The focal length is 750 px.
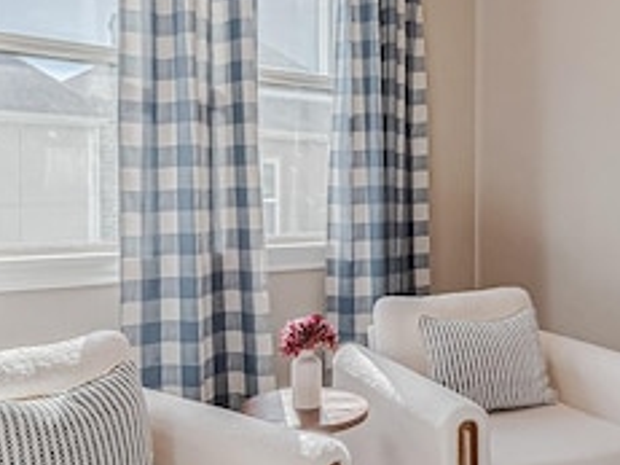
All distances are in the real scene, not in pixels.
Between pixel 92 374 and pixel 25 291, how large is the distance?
2.52ft

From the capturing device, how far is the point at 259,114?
9.92 feet

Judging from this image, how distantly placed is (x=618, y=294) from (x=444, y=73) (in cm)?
132

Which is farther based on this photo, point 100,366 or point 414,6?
point 414,6

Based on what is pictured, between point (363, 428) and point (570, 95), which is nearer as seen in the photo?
point (363, 428)

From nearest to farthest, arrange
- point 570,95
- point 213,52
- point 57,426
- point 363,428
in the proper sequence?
point 57,426 → point 363,428 → point 213,52 → point 570,95

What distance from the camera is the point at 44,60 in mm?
2545

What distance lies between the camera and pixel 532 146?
354cm

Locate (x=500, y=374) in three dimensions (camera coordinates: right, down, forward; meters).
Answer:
(0.60, 0.44, 2.35)

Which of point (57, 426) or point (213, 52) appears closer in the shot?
point (57, 426)

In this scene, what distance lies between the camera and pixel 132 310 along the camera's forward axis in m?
2.59

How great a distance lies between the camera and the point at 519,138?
3605mm

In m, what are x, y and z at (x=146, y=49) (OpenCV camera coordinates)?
(-0.56, -0.63, 2.58)

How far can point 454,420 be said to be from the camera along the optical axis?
1858mm

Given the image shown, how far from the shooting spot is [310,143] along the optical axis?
330 cm

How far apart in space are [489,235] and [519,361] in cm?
146

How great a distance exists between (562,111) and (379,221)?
1.00 m

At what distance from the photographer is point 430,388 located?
2023 mm

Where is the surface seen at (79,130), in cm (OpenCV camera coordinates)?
(-80, -36, 263)

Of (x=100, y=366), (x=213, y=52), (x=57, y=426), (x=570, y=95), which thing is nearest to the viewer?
(x=57, y=426)

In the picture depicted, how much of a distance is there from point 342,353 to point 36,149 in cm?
123

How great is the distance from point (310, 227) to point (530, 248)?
3.62ft

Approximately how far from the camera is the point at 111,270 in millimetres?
2642
